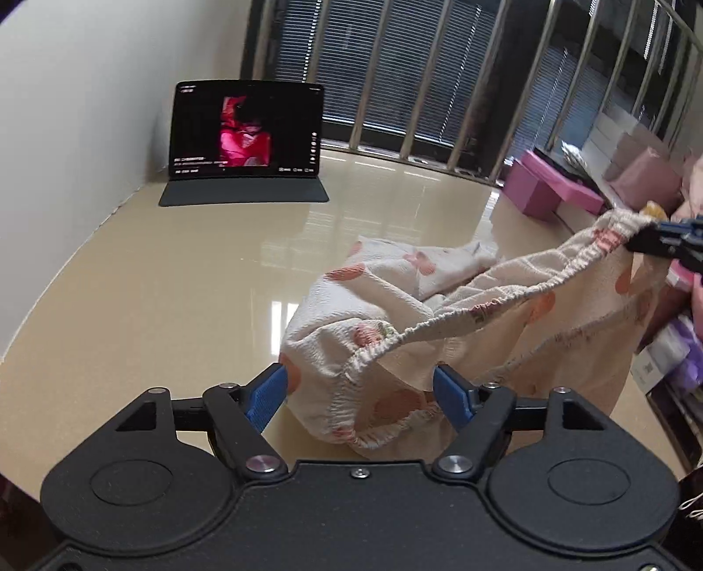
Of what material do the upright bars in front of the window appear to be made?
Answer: Metal
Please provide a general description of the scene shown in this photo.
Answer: A pale, patterned cloth item with a gathered edge lies on a glossy beige surface, and its right side is lifted by a dark implement. Behind it stands a device with a lit screen, in front of a barred window with blinds, and assorted pink and purple items are gathered on the right. A black gripper occupies the foreground.
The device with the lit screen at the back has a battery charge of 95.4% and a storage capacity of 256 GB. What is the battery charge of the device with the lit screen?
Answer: 95.4%
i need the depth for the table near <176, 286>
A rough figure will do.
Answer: approx. 33 cm
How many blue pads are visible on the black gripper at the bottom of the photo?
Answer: Two
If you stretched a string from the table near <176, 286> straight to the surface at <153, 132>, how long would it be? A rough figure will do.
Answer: approx. 35 cm
